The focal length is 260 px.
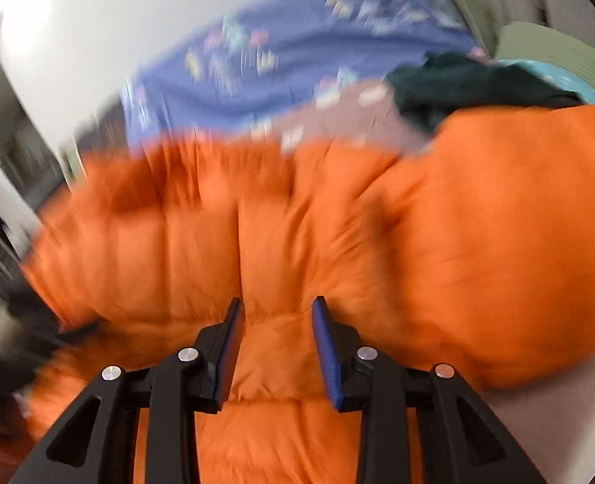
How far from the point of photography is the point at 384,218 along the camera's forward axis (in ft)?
0.475

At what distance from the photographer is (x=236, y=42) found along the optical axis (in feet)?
2.418

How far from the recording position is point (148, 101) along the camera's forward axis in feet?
2.835

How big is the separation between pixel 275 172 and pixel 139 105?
3.553 ft

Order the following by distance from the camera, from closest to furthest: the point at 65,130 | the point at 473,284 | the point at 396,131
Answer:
the point at 473,284, the point at 396,131, the point at 65,130

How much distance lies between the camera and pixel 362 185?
173 mm

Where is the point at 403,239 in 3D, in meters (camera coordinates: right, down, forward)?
(0.054, -0.001, 0.127)

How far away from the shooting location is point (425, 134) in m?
0.325

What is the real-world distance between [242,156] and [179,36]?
106.5cm

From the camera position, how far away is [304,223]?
0.172 meters

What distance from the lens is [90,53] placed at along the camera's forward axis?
0.750 metres

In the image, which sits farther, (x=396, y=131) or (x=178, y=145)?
(x=396, y=131)

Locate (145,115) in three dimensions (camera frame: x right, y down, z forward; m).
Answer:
(-0.638, -0.541, 0.886)

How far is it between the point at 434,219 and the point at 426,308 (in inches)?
1.57

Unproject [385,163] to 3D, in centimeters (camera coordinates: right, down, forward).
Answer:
(6.5, -5.7, 18.0)

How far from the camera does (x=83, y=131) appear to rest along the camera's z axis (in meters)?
0.978

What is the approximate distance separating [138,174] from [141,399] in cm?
21.2

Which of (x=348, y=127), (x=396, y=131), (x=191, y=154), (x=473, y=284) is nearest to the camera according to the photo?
(x=473, y=284)

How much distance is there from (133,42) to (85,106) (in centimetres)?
47.6

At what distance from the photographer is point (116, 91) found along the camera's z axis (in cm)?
88.4

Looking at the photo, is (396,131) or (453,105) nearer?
(453,105)

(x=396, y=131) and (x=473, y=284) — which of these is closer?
(x=473, y=284)

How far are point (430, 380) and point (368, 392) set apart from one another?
2.2cm
